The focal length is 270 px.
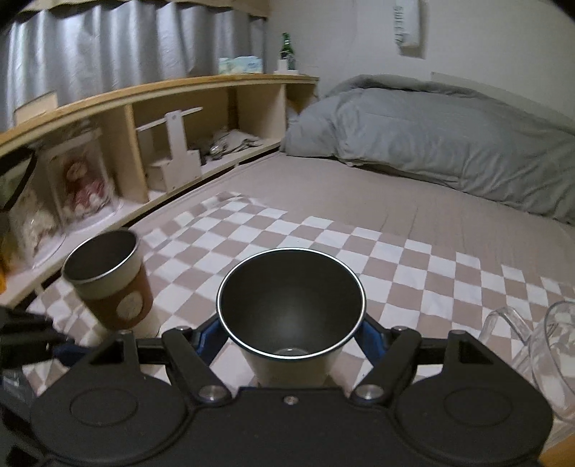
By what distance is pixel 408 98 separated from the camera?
0.858 m

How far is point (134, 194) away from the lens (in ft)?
1.874

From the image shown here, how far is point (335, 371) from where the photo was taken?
21.4 cm

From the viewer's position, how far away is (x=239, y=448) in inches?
1.53

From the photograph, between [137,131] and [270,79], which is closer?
[137,131]

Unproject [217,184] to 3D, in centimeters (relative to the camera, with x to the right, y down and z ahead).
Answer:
(-21.8, -18.3, 71.8)

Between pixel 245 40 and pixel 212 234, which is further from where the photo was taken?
pixel 245 40

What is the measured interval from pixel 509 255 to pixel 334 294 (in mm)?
557

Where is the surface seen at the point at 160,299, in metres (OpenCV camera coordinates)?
(-0.161, 0.061, 0.288)

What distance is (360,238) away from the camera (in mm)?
384

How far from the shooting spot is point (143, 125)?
517 mm

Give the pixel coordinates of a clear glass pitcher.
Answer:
(542,337)

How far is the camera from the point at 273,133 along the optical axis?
107.0cm

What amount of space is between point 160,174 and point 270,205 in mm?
292

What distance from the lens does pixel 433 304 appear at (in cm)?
26.8

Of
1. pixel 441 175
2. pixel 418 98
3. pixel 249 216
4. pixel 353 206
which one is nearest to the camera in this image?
pixel 249 216

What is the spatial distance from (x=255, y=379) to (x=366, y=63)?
4.409ft

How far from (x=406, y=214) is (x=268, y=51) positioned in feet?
4.060
